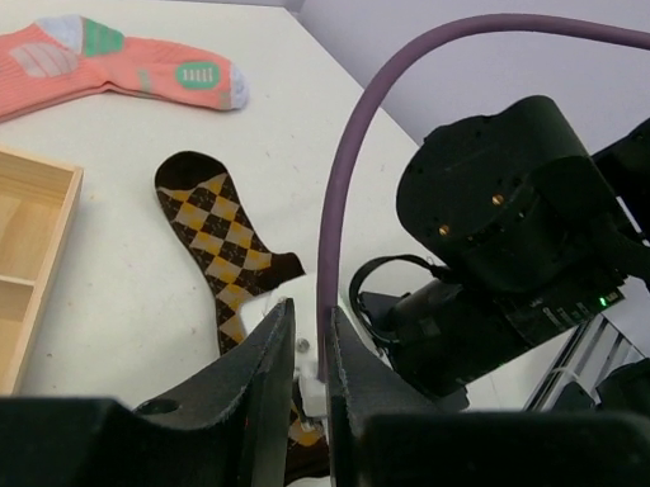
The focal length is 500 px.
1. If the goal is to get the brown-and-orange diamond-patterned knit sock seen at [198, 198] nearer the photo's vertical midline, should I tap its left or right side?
left
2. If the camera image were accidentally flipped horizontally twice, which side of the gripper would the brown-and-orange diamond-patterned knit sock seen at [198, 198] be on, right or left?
left
